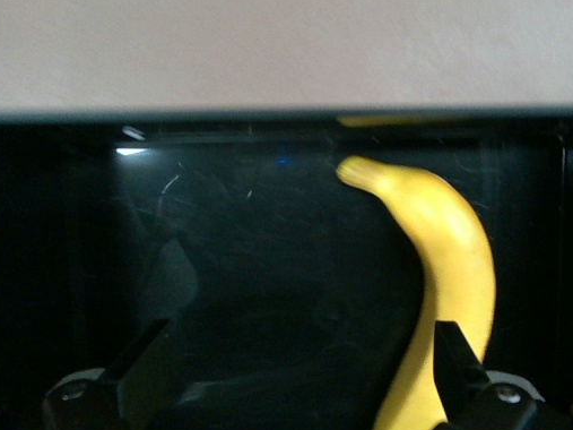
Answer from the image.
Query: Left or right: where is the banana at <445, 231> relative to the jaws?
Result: right
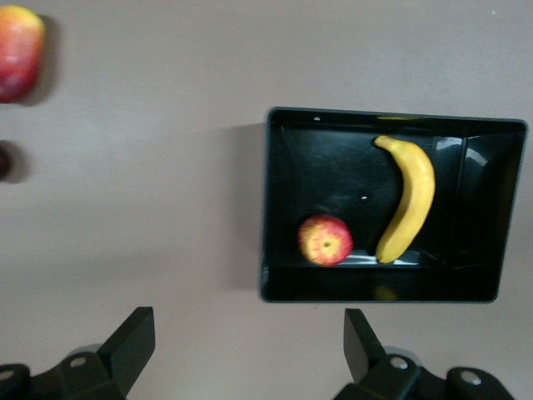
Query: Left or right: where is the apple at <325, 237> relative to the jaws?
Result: right
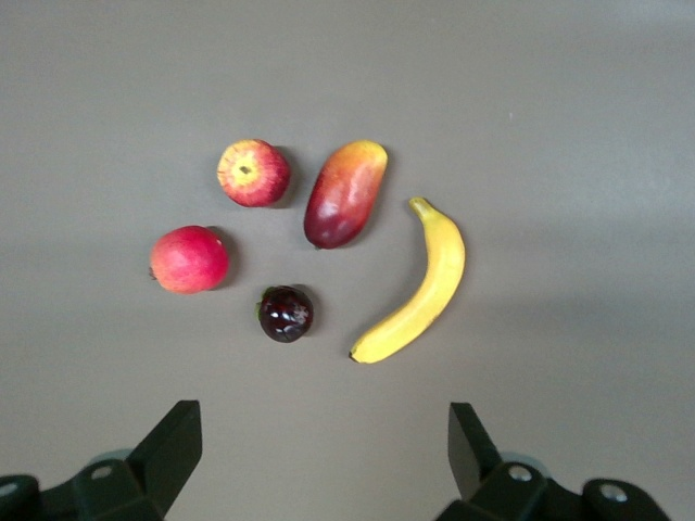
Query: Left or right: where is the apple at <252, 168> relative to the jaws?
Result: left
